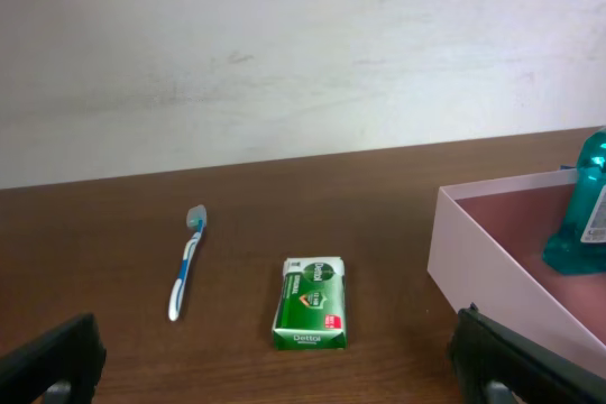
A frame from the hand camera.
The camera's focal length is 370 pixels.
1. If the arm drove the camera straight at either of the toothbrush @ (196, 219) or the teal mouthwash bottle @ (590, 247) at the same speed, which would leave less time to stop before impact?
the teal mouthwash bottle
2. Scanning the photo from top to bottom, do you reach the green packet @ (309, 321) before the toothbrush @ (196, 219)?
no
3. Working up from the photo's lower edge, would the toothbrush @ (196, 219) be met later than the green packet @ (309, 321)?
yes
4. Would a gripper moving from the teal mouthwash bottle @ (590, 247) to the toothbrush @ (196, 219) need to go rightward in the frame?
no
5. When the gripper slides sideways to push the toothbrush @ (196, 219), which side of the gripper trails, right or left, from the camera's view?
right
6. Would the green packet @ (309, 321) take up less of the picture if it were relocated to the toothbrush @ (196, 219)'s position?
yes
